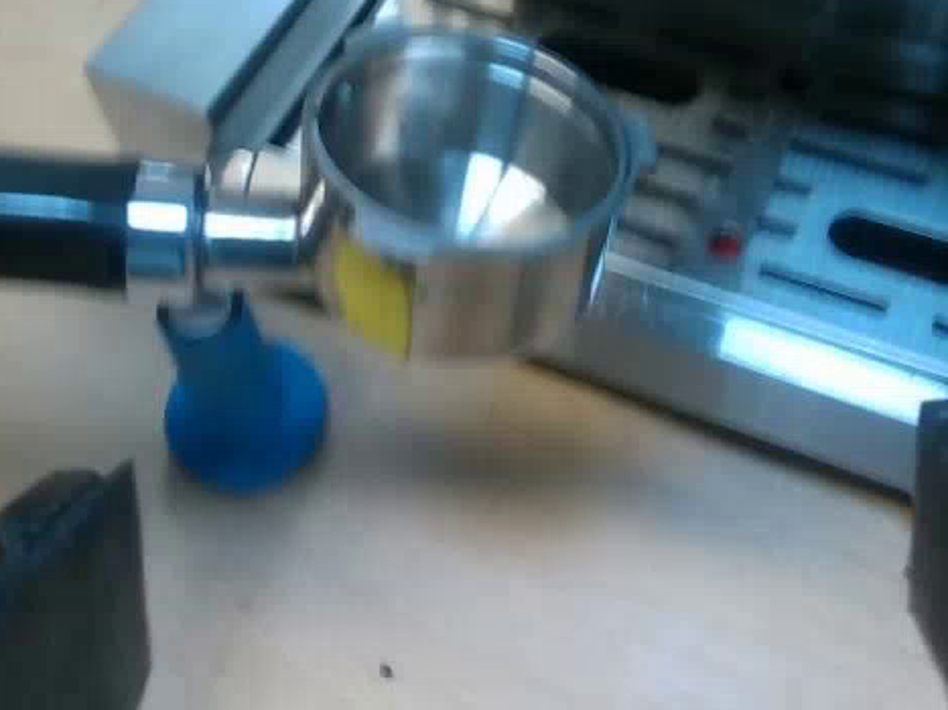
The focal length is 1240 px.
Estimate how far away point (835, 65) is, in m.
0.400
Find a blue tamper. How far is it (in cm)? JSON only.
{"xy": [248, 404], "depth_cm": 37.3}
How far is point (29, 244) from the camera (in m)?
0.224
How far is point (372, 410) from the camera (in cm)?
40.0
